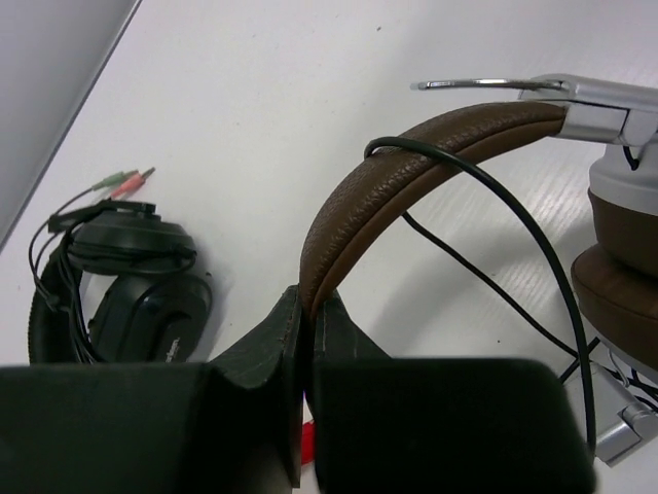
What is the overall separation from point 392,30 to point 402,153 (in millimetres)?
218

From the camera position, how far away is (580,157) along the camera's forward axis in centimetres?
22.3

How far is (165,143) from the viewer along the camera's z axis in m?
0.361

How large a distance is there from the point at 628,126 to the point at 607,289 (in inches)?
2.76

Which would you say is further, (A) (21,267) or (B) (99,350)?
(A) (21,267)

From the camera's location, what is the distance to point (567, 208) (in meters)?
0.222

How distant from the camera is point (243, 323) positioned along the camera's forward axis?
29.5 centimetres

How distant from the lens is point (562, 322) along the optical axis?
0.700 ft

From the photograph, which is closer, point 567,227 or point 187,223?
point 567,227

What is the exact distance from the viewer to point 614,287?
14.9 cm

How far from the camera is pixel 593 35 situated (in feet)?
0.757

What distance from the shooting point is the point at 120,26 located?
0.436 metres

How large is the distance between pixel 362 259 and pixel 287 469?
19.2 cm

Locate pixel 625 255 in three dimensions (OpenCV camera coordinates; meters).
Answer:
(0.099, 0.003, 0.135)

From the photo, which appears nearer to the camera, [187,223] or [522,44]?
[522,44]

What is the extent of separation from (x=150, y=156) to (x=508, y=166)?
11.84 inches

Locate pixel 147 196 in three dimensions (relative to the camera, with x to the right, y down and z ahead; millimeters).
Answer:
(-166, -46, 359)
